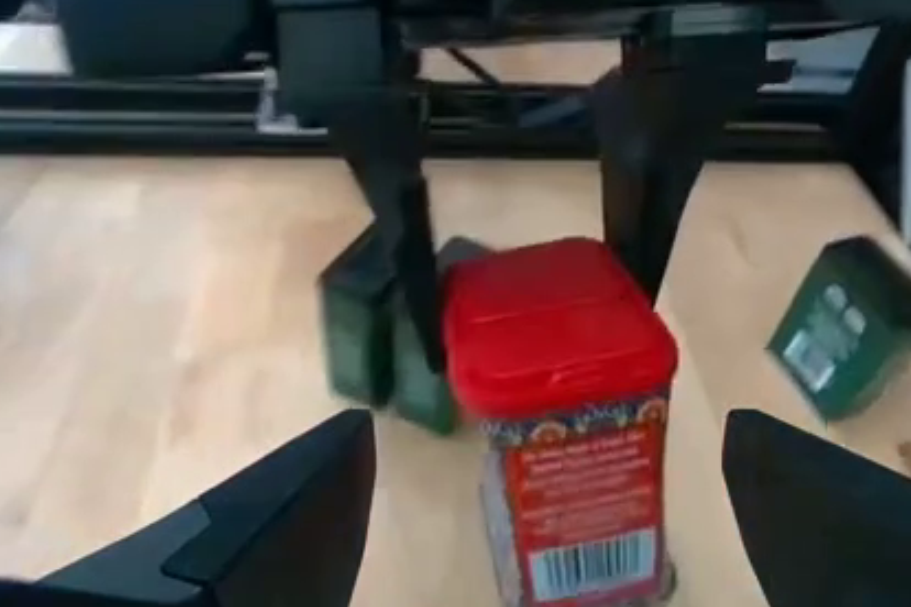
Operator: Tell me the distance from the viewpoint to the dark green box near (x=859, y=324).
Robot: The dark green box near (x=859, y=324) sits about 34.5 centimetres away.
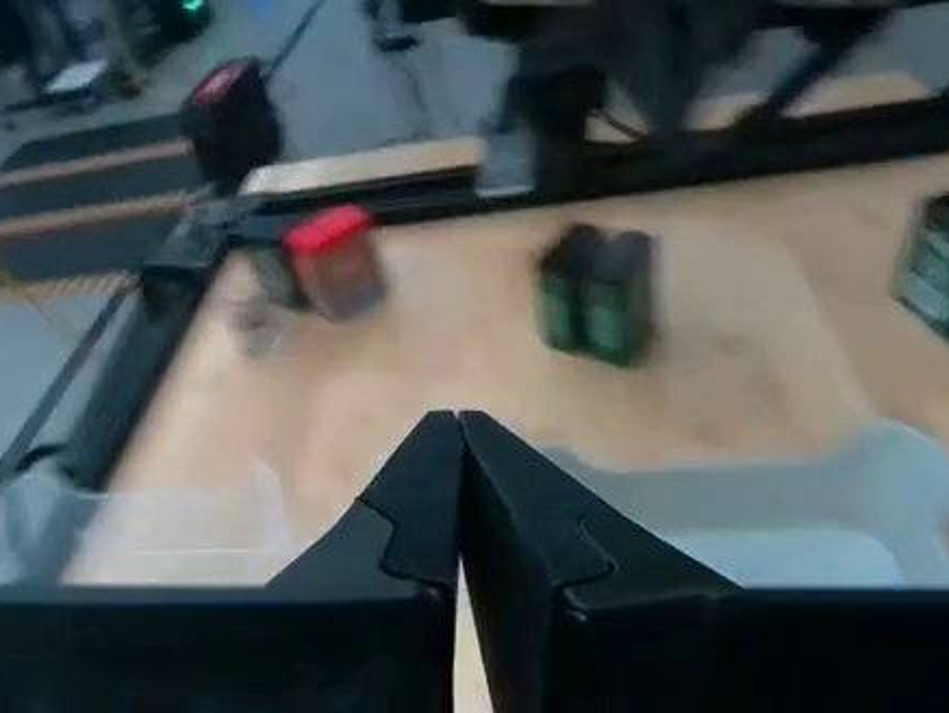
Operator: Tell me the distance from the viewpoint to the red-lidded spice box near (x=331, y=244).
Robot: The red-lidded spice box near (x=331, y=244) sits about 58.4 centimetres away.
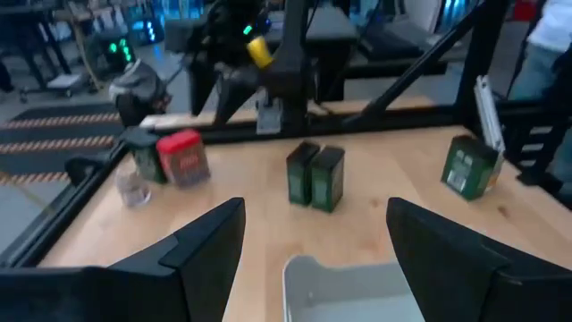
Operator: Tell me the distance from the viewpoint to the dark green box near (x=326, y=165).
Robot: The dark green box near (x=326, y=165) sits about 38.4 centimetres away.
